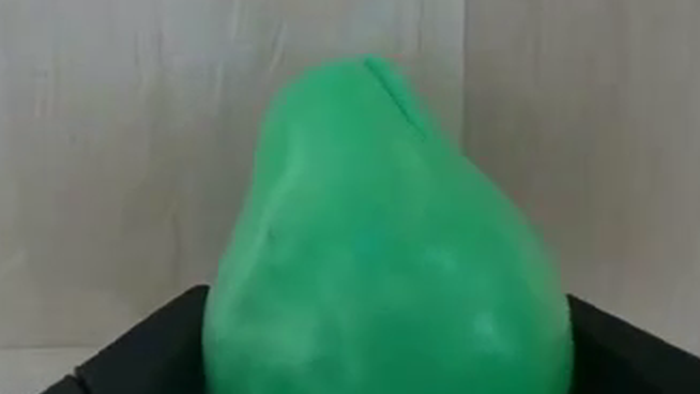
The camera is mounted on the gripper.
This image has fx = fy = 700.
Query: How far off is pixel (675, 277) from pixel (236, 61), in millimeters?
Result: roughly 82 mm
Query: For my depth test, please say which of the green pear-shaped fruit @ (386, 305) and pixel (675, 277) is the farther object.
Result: Pixel (675, 277), it's more distant.
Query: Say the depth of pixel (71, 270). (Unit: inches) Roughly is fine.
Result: Somewhere near 5 in.
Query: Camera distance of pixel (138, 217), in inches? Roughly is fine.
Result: 4 in, roughly.
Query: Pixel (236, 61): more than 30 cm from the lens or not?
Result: No
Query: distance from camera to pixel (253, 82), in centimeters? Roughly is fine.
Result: Pixel (253, 82) sits about 11 cm away.
